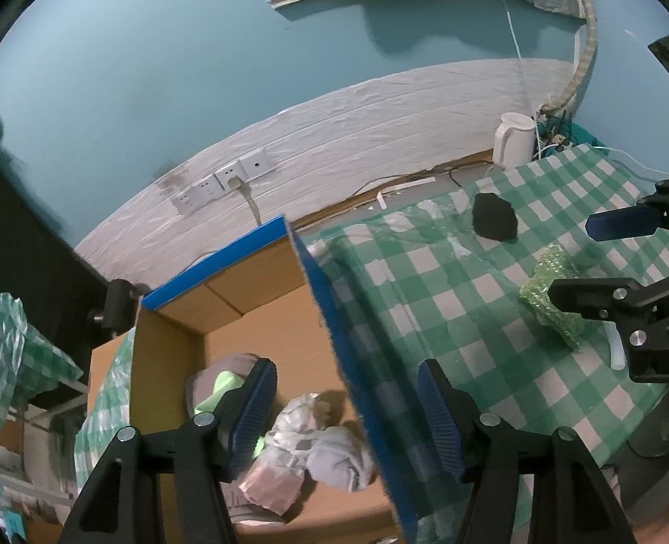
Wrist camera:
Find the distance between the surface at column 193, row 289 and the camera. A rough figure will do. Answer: approx. 0.31 m
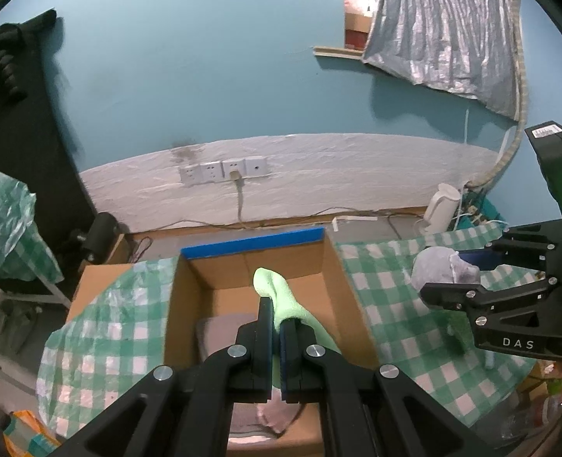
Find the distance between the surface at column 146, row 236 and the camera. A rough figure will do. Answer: approx. 1.02 m
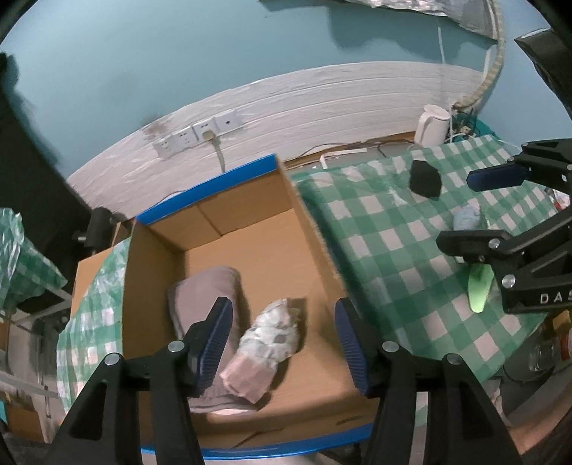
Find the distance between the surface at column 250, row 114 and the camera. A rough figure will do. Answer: approx. 0.76 m
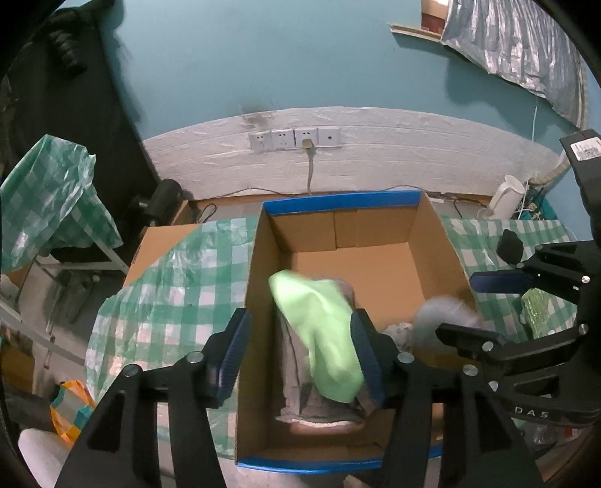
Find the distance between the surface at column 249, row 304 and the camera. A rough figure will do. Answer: approx. 0.22 m
